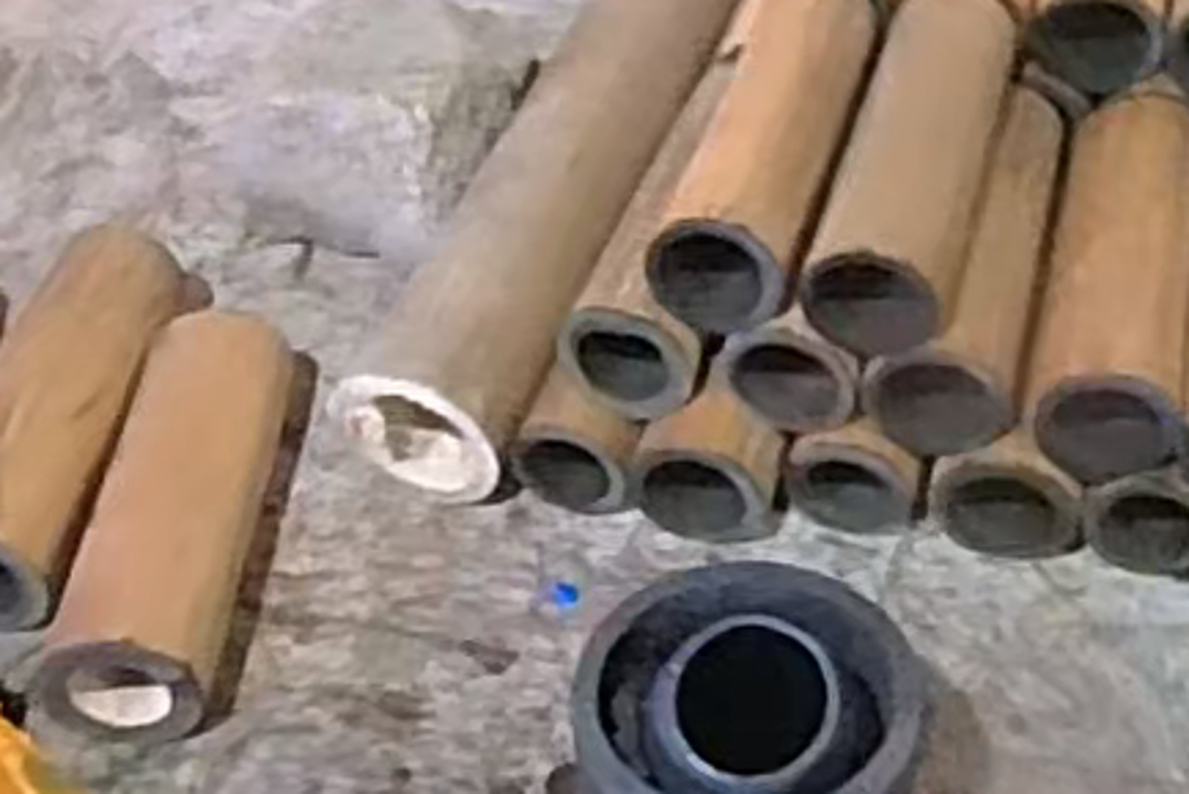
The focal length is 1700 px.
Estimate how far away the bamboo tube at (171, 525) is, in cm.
64.6
